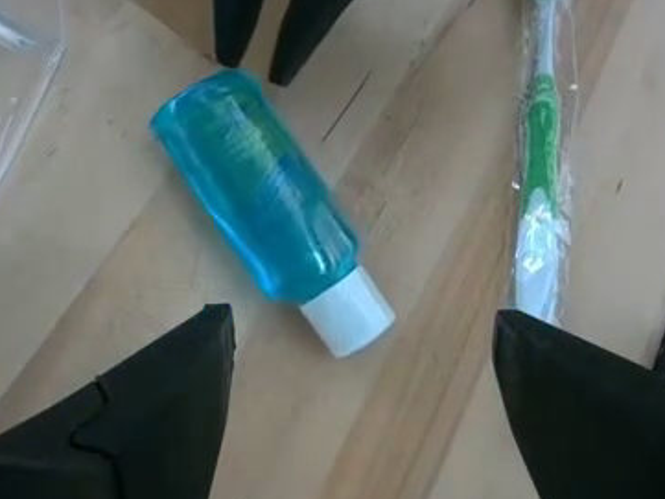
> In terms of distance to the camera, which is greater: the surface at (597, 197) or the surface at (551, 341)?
The surface at (597, 197).
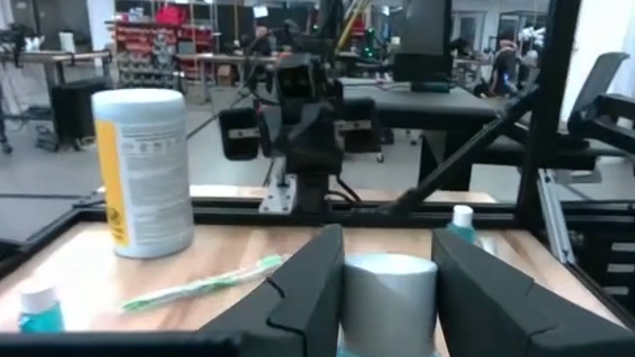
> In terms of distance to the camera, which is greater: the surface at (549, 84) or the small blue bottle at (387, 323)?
The surface at (549, 84).
